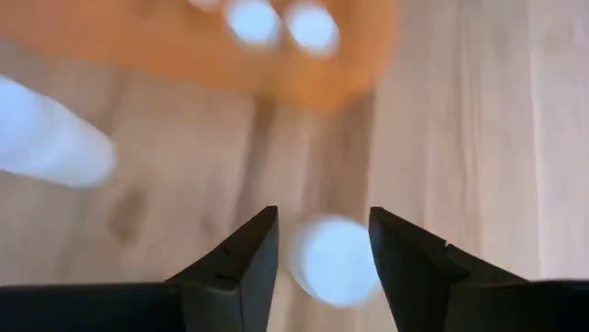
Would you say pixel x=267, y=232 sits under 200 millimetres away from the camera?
Yes
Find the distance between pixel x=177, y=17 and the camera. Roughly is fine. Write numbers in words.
Two hundred twenty-four millimetres
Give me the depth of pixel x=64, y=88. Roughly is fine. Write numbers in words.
Two hundred millimetres
